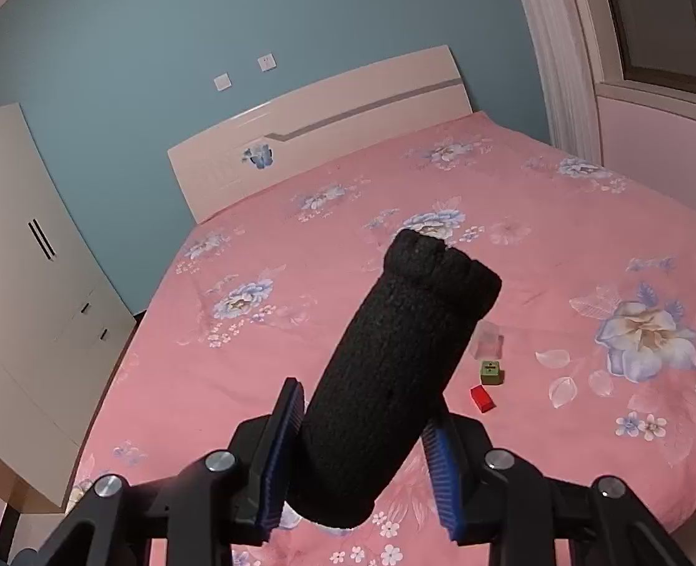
(1) between the spot at pixel (345,478) and the spot at pixel (52,191) which is further from camera
Solution: The spot at pixel (52,191) is the more distant one.
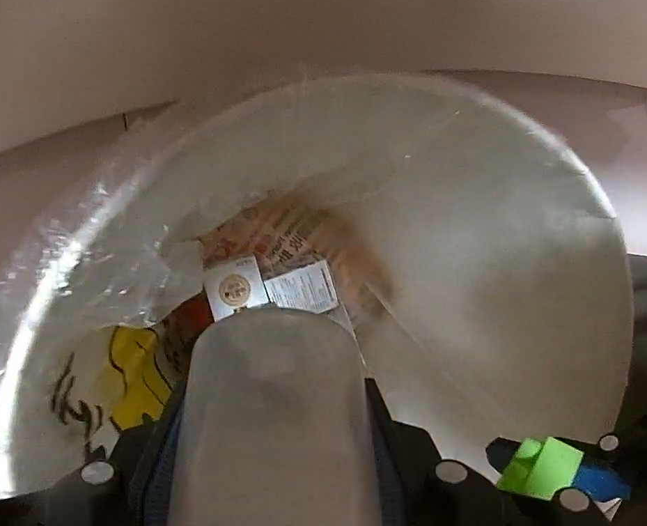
(2) between the spot at pixel (65,99) and the spot at pixel (252,465) which is further from camera
Solution: The spot at pixel (65,99) is the more distant one.
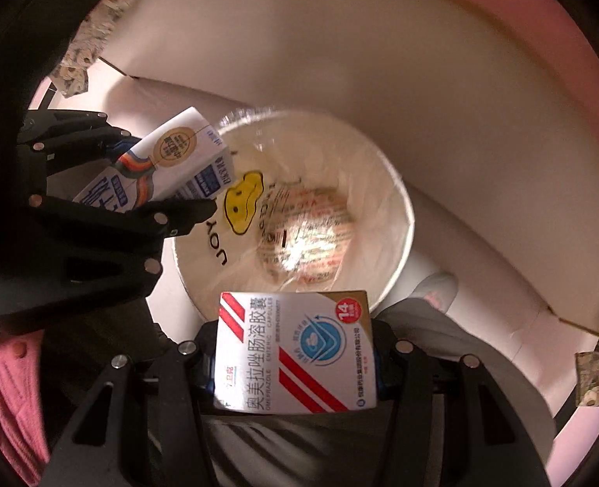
(3) between the spot at pixel (436,177) and the spot at pixel (167,260) which is further from camera
Solution: The spot at pixel (167,260) is the more distant one.
